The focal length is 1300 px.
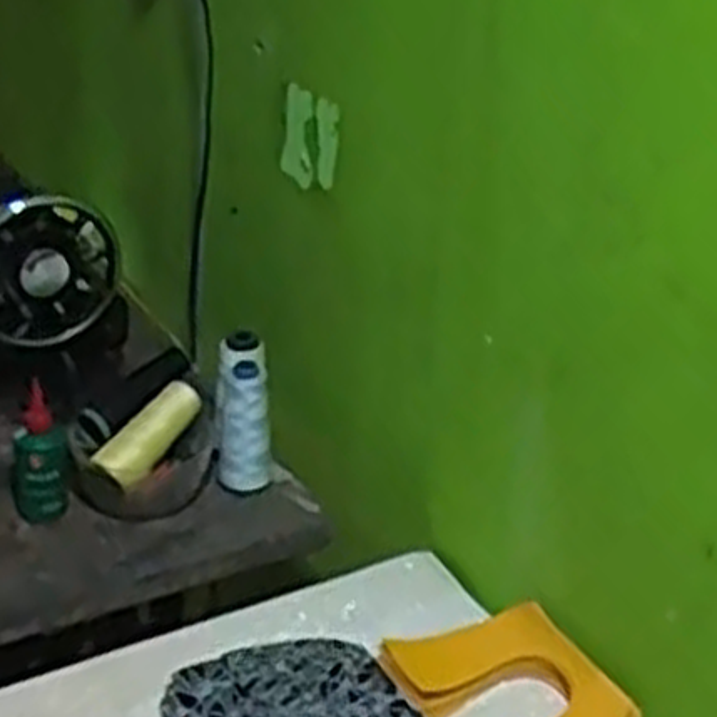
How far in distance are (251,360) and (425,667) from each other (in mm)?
303

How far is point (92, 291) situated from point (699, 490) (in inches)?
22.89

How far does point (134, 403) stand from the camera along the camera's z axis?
1.096 m

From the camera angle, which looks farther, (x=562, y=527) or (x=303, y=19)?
(x=303, y=19)

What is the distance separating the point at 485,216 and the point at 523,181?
5.5cm

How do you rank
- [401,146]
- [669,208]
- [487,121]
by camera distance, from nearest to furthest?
[669,208] → [487,121] → [401,146]

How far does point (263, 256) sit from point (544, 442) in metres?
0.420

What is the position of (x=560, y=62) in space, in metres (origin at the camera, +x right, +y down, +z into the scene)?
(0.126, -0.184, 0.805)

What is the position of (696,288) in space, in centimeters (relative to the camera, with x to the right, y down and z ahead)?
(19.2, -4.0, 74.8)

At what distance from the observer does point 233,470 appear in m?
1.114

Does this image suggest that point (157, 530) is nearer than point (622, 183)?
No

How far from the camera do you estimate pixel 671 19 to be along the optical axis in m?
0.710

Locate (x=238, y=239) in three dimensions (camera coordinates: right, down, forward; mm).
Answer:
(-116, -115, 1246)

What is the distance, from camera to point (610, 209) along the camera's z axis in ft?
2.619

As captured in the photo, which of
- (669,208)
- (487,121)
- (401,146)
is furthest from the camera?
(401,146)

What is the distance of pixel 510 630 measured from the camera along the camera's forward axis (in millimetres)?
919

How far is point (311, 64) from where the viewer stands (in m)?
1.039

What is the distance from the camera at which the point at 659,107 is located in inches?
29.19

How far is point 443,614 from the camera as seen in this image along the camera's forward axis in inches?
37.32

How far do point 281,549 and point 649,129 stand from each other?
0.497 meters

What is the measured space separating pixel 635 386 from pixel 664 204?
0.389ft

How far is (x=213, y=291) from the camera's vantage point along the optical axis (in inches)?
50.53

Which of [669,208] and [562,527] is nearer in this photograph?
[669,208]
